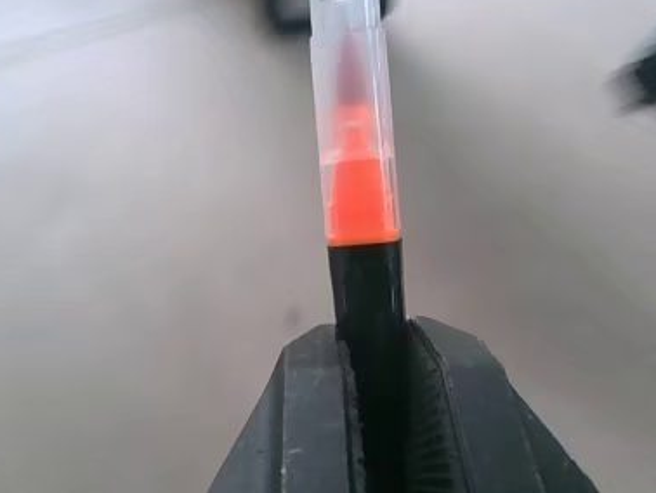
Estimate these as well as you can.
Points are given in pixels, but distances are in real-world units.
Q: Distance from the spot at pixel (304, 368) to the spot at pixel (492, 146)?
A: 259 mm.
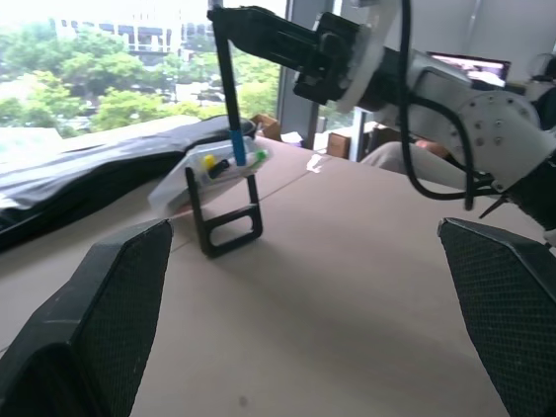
Q: Distance from the spot at pixel (279, 313) to the spot at pixel (548, 349)?
A: 269 mm.
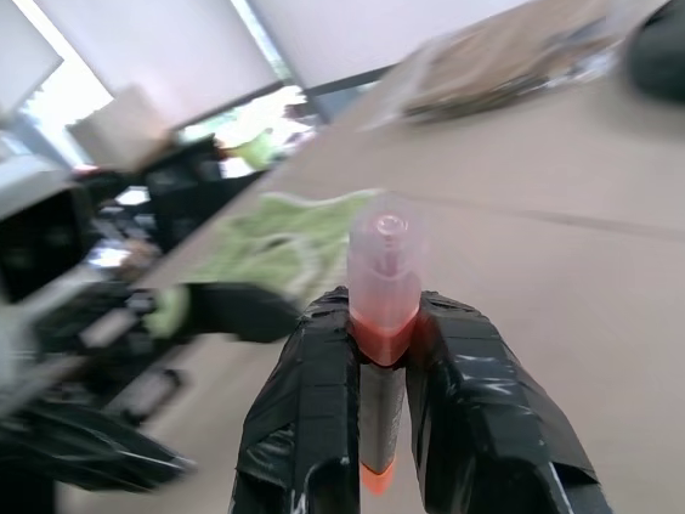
Q: Distance from the spot at pixel (136, 387) to the spot at pixel (581, 45)?
A: 438 mm.
